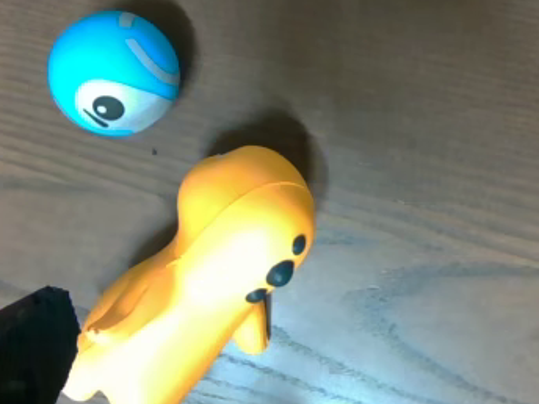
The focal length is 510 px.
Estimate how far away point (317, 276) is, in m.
0.27
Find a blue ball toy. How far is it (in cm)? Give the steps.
Location: (113, 60)
Edges: (68, 28), (158, 118)
Size in pixels = sqrt((158 - 68)**2 + (118 - 28)**2) = 127 px
Physical size ~ 5.5 cm
Distance = focal length * physical size / size in pixels = 510 * 5.5 / 127 = 22.1 cm
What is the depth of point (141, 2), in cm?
27.5
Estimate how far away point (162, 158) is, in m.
0.28
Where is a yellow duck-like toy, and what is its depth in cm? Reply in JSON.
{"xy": [184, 303], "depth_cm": 20.9}
